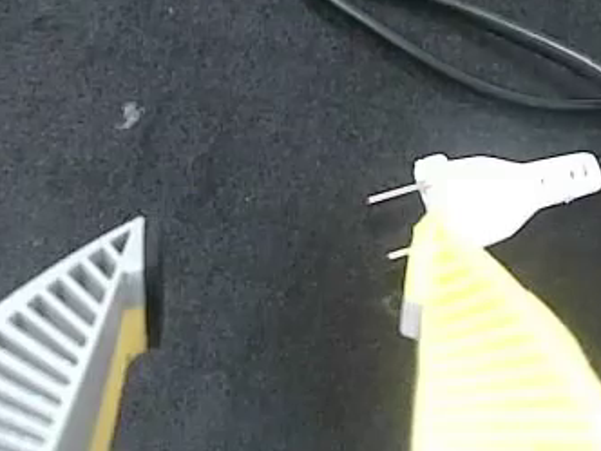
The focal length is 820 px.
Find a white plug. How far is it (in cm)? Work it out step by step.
Position in the image: (487, 198)
Edges: (424, 200), (578, 198)
Apparent size = √((578 - 424)² + (200 - 198)²) = 154 px
Actual size ≈ 3.5 cm
Distance = focal length × actual size / apparent size = 820 × 3.5 / 154 = 18.6 cm
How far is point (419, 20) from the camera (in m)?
0.20
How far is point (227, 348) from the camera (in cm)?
17.7
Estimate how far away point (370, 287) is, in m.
0.18
